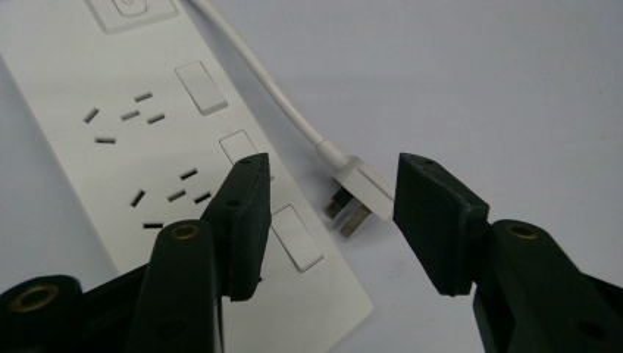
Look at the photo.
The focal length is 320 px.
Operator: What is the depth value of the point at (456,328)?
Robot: About 181 millimetres.
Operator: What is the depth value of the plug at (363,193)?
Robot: About 158 millimetres.
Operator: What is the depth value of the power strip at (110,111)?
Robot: About 145 millimetres.
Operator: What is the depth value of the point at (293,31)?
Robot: About 216 millimetres.
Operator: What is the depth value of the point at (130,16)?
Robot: About 160 millimetres.
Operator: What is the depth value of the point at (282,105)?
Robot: About 172 millimetres.
